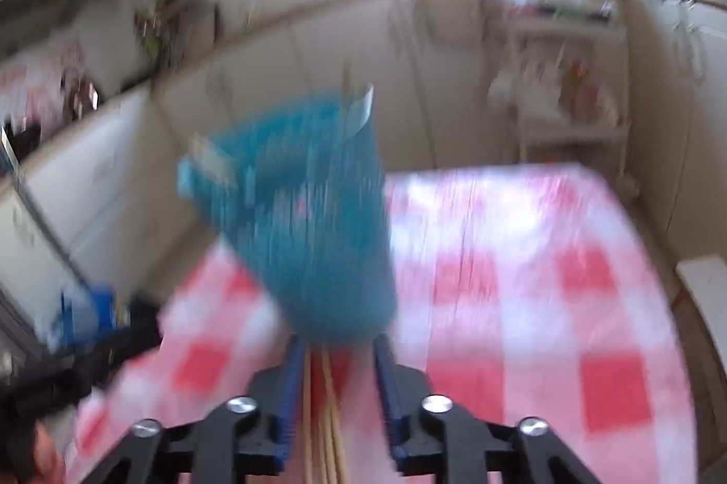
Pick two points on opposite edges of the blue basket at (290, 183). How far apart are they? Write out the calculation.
Physical size ≈ 9.6 cm
Opposite edges: (222, 233), (385, 212)
Size in pixels = √((385 − 222)² + (233 − 212)²) = 164 px
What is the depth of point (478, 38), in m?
0.619
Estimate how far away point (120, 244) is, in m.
1.068
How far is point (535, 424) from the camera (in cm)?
6.5
